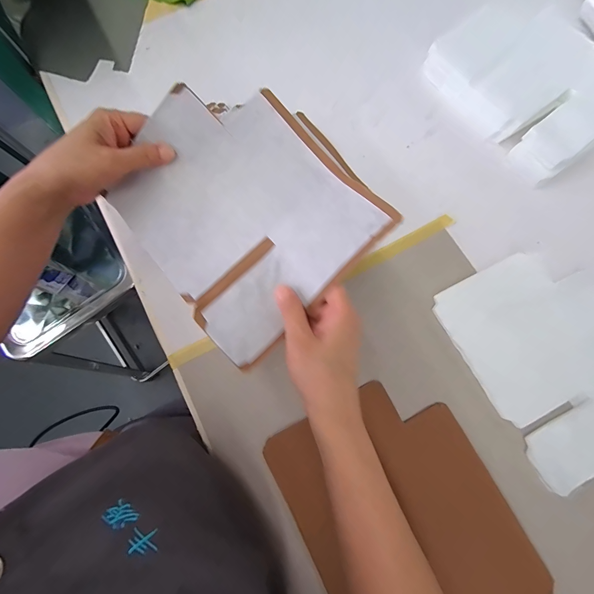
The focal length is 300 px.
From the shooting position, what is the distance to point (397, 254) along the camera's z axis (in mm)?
373

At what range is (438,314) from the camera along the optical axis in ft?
1.16

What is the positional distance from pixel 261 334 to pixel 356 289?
0.505 feet

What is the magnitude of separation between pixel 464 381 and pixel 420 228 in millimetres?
189

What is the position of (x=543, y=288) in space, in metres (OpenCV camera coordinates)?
(0.291, -0.010, 0.358)

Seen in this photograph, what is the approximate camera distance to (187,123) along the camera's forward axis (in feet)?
0.94

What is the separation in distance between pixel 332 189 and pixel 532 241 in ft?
0.89

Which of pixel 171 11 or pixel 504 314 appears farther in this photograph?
pixel 171 11

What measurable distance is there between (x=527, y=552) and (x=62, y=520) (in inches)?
15.54

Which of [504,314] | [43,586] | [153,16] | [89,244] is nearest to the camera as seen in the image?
[43,586]

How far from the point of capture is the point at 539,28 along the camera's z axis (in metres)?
0.42

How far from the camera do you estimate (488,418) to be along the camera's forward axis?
331mm

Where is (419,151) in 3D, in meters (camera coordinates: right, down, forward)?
(0.167, -0.199, 0.415)

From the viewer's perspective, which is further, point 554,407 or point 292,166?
point 554,407

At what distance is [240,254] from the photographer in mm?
287

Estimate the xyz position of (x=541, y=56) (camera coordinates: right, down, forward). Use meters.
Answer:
(0.327, -0.321, 0.406)

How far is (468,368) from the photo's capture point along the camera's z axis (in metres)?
0.34

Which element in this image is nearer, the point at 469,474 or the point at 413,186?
the point at 469,474

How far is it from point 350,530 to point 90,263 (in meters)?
0.65

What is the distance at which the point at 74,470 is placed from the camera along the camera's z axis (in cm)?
18.0

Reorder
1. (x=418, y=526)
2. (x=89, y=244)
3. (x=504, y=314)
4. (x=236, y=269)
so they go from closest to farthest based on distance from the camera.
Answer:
(x=236, y=269), (x=418, y=526), (x=504, y=314), (x=89, y=244)

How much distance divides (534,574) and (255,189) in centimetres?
45.3

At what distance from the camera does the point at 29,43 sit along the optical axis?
452mm
